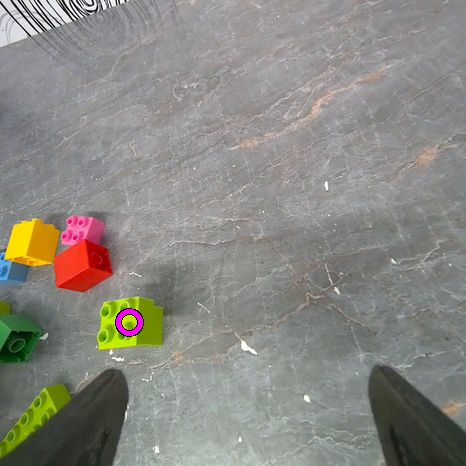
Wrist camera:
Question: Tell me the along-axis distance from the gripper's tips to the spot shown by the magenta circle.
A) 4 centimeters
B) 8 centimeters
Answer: B

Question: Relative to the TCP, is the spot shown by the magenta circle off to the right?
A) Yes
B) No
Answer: B

